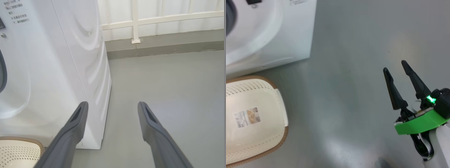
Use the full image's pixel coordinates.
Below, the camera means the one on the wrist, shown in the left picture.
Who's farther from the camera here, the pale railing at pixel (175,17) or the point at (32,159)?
the pale railing at pixel (175,17)
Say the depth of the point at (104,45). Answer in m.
about 0.562 m
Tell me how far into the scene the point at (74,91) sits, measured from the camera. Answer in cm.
about 26.1 cm
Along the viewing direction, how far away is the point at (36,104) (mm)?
about 298 mm
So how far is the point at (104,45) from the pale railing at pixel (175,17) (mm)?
about 646 mm
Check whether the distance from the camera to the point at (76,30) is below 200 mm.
nope
